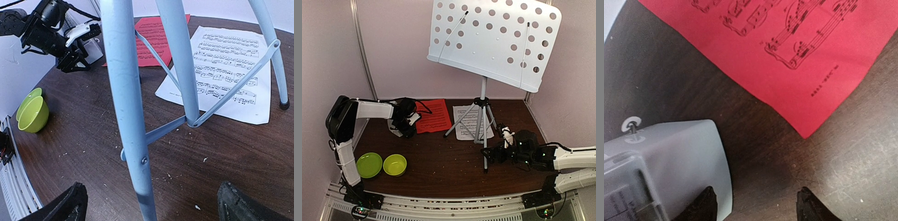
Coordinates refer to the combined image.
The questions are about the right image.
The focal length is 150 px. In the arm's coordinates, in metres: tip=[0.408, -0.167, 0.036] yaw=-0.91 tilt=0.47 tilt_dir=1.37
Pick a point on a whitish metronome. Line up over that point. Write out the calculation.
Whitish metronome: pixel (673, 159)
Where the gripper would land: (765, 180)
Offset right in the image ≈ -0.041 m
Offset up in the image ≈ 0.028 m
Image right, in the arm's axes = (cos(yaw), sin(yaw)) = (cos(-0.91), sin(-0.91)) = (0.614, -0.790)
Image up, in the arm's axes = (-sin(yaw), cos(yaw)) = (0.790, 0.614)
Move = offset right × image right + offset up × image up = -0.041 × (0.614, -0.790) + 0.028 × (0.790, 0.614) = (-0.003, 0.050) m
Target = tip + move = (0.408, -0.167) + (-0.003, 0.050) = (0.405, -0.117) m
Distance to move = √((-0.003)² + 0.050²) = 0.050 m
Lined up before moving (within 0.02 m)? 0.050 ≥ 0.02, so no
